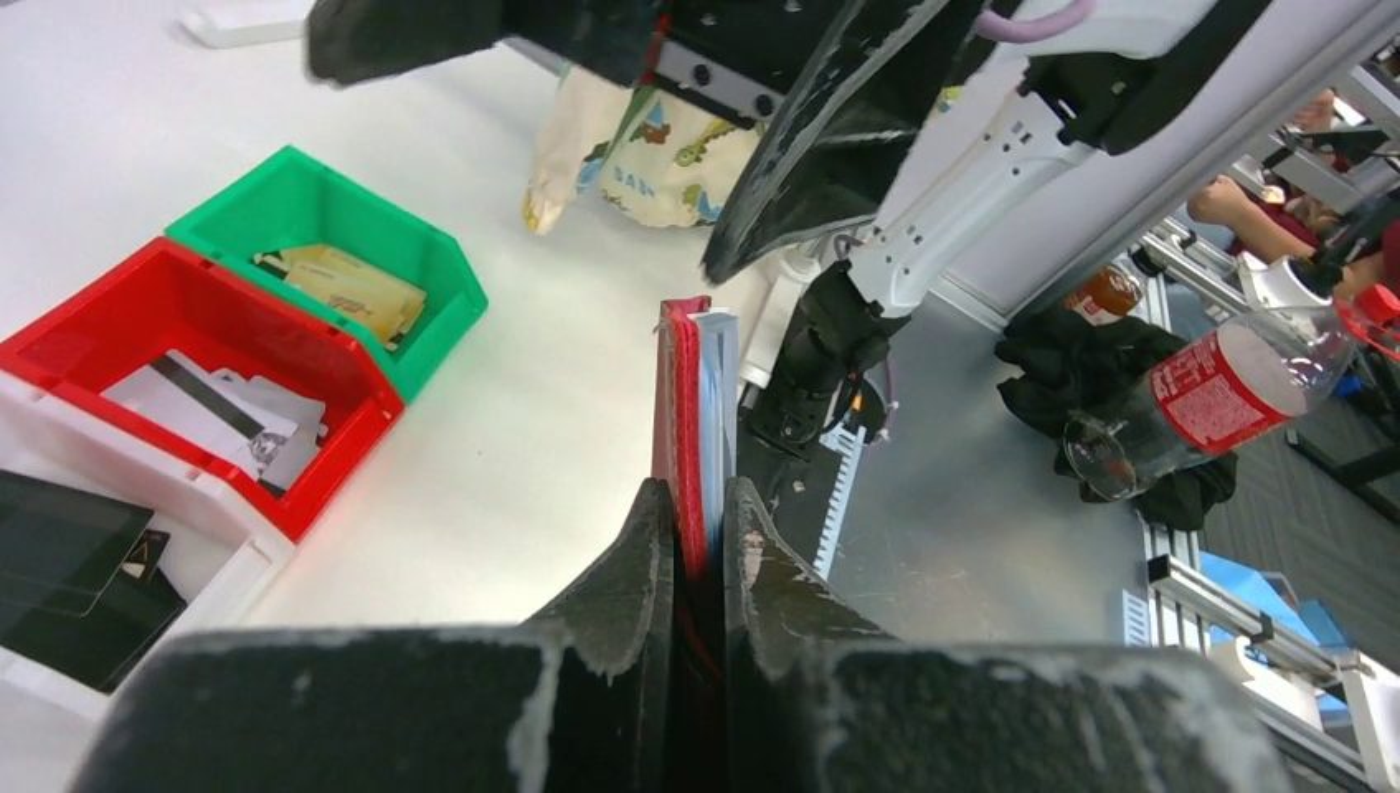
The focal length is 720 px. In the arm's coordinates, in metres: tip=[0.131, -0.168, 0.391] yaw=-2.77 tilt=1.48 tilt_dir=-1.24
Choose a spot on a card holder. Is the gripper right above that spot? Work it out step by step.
Card holder: at (689, 405)
Going straight down, the gripper lands at: (472, 747)
Gap right in the picture ≈ -0.018 m, after correcting for the viewing angle (in raw pixels, the point is right of the landing spot)
Gap up in the picture ≈ -0.007 m, after correcting for the viewing angle (in raw pixels, the point is above the landing spot)
Picture right, in the arm's axes = (cos(yaw), sin(yaw)) = (cos(-2.77), sin(-2.77)) = (-0.932, -0.363)
Picture up, in the arm's axes = (-sin(yaw), cos(yaw)) = (0.363, -0.932)
Move = gap right × picture right + gap up × picture up = -0.018 × (-0.932, -0.363) + (-0.007) × (0.363, -0.932) = (0.014, 0.013) m
Goal = tip + move = (0.131, -0.168) + (0.014, 0.013) = (0.145, -0.155) m
Length of the move = √(0.014² + 0.013²) = 0.019 m
Lined up (within 0.02 m)? 0.019 < 0.02, so yes
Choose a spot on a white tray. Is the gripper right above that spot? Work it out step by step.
White tray: at (215, 570)
Going straight down, the gripper lands at: (472, 747)
Gap right in the picture ≈ -0.169 m
Gap up in the picture ≈ 0.089 m
Picture right, in the arm's axes = (cos(yaw), sin(yaw)) = (cos(-2.77), sin(-2.77)) = (-0.932, -0.363)
Picture up, in the arm's axes = (-sin(yaw), cos(yaw)) = (0.363, -0.932)
Move = gap right × picture right + gap up × picture up = -0.169 × (-0.932, -0.363) + 0.089 × (0.363, -0.932) = (0.190, -0.022) m
Goal = tip + move = (0.131, -0.168) + (0.190, -0.022) = (0.321, -0.190) m
Length of the move = √(0.190² + (-0.022)²) = 0.191 m
Lined up (within 0.02 m)? 0.191 ≥ 0.02, so no
